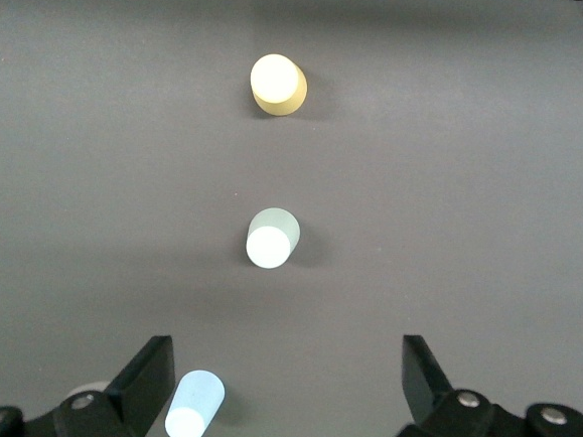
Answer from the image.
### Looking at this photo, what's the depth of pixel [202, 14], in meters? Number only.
0.533

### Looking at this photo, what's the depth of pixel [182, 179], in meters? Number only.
0.579

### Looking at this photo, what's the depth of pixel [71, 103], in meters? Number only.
0.567

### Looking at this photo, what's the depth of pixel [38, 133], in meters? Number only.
0.578

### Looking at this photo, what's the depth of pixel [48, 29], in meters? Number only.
0.549

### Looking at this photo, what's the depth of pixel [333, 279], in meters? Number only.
0.596

